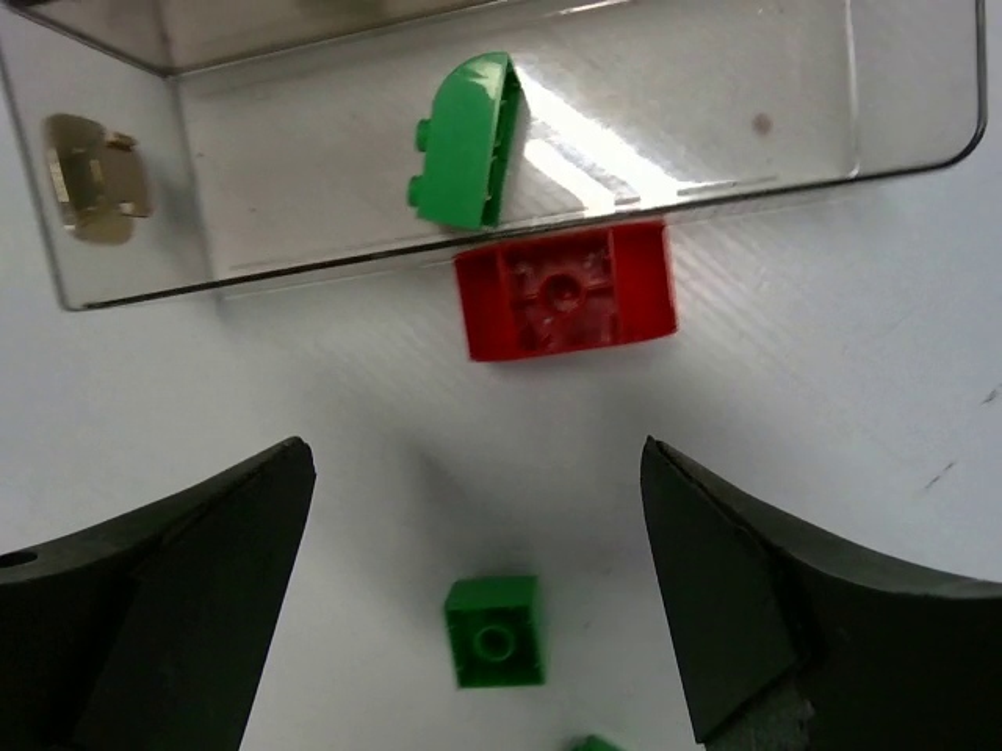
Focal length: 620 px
The span of the red lego at (586, 288) from edge to edge is thirty-two millimetres.
From the viewpoint of this photo, the red lego at (586, 288) is one hundred sixty-six millimetres away.
The real width of the dark green lego at (492, 614) is roughly thirty-two millimetres.
